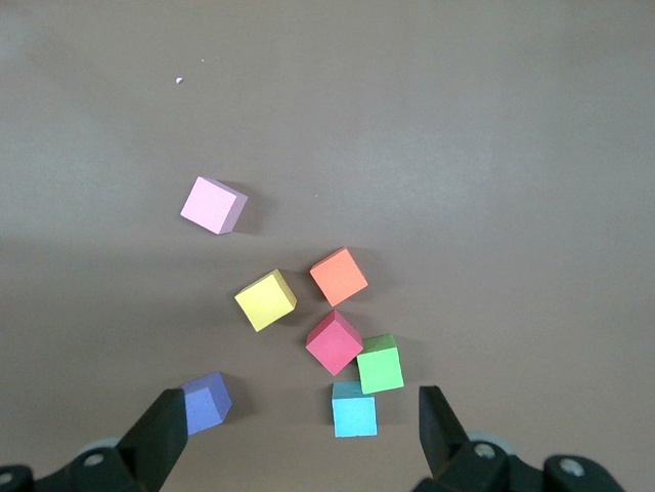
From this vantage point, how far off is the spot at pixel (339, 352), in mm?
Looks like 561mm.
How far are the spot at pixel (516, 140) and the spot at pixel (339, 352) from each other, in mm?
It comes to 402mm.
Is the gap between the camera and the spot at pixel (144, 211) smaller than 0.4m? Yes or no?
No
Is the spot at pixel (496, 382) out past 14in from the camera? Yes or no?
Yes
